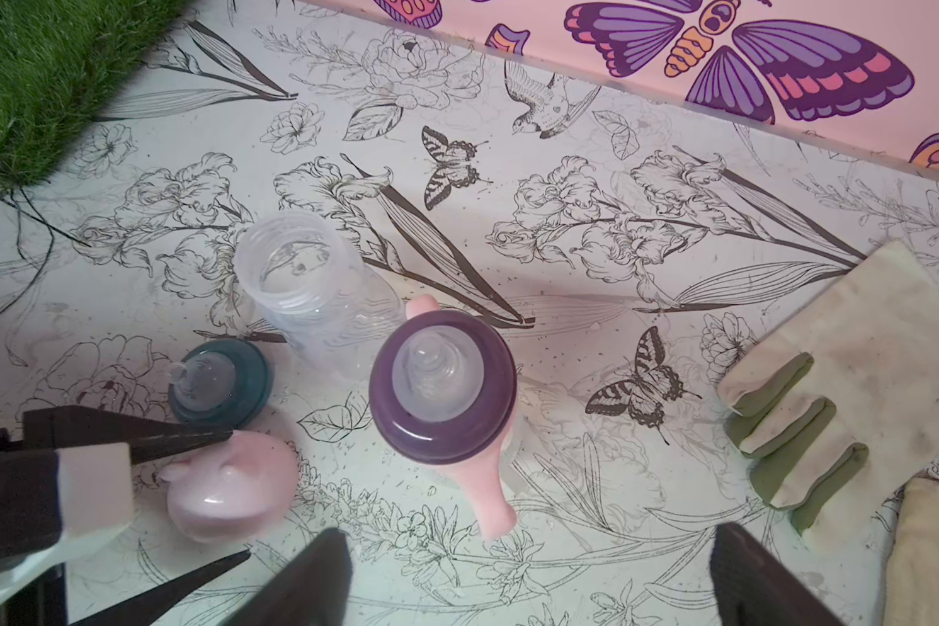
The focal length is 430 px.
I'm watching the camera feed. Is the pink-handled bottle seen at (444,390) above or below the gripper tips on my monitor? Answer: above
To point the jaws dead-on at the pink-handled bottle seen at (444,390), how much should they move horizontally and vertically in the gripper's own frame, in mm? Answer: left by 38 / down by 21
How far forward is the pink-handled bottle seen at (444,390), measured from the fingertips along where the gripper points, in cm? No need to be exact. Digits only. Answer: 8
